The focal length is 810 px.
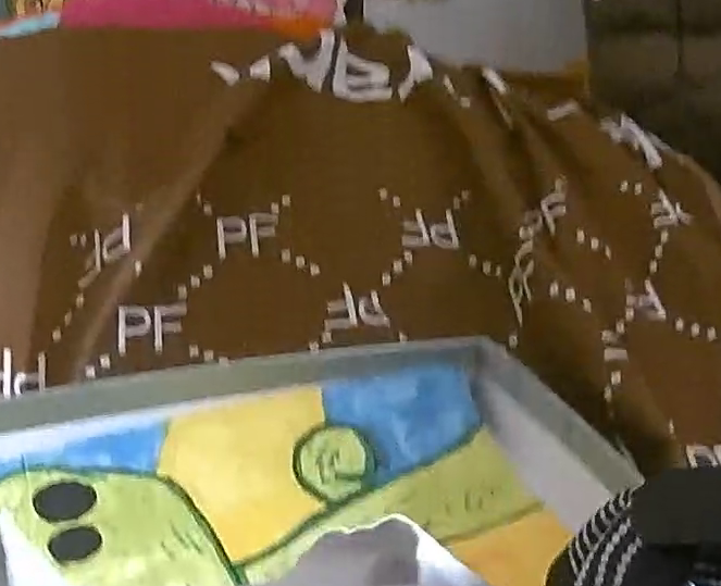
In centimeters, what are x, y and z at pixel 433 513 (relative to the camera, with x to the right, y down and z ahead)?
(2.8, 8.4, 30.3)

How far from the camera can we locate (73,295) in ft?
1.207

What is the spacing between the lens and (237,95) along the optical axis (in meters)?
0.475

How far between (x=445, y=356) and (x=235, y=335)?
0.316ft

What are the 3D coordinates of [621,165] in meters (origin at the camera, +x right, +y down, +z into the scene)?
(0.156, -0.083, 0.481)

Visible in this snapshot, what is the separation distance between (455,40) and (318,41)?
47.9cm

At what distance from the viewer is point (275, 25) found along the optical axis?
0.562 m

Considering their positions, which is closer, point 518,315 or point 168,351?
point 168,351

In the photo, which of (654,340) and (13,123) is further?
(13,123)

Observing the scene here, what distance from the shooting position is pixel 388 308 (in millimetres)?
399

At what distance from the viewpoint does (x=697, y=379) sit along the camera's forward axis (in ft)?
1.206

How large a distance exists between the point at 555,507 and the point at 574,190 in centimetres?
21.3

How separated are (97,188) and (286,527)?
8.62 inches

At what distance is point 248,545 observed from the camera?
11.04 inches

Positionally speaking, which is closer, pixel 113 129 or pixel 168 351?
pixel 168 351

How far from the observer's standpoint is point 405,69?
54.7cm

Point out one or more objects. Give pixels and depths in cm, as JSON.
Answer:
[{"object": "painted board", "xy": [258, 469], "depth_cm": 31.5}]

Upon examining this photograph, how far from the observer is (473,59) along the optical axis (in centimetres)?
97.8
